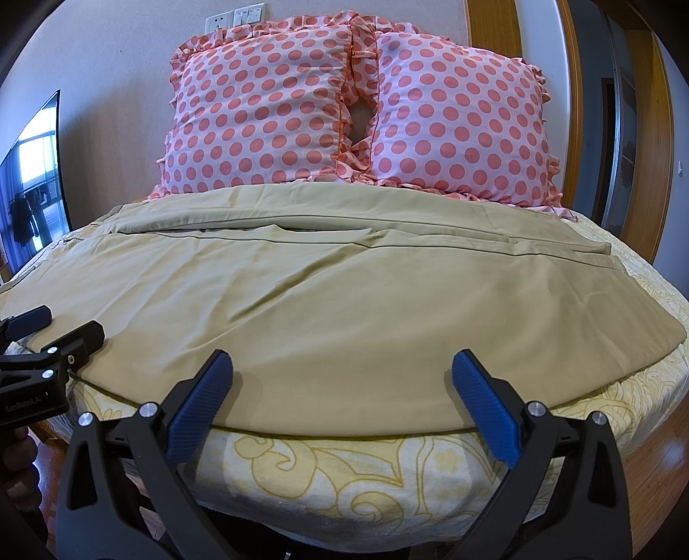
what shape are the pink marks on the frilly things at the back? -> They're round dots.
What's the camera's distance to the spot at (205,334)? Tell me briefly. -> The distance from the camera to the spot at (205,334) is 128 mm.
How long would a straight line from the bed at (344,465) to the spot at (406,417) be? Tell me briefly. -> The 3D distance between the bed at (344,465) and the spot at (406,417) comes to 30 mm.
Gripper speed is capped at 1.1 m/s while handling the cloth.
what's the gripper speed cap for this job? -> 1.1 m/s
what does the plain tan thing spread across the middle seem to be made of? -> fabric
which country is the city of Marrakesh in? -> Morocco
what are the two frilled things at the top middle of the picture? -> pillows
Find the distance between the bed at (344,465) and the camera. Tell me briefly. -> From the viewpoint of this photo, the bed at (344,465) is 78 mm away.
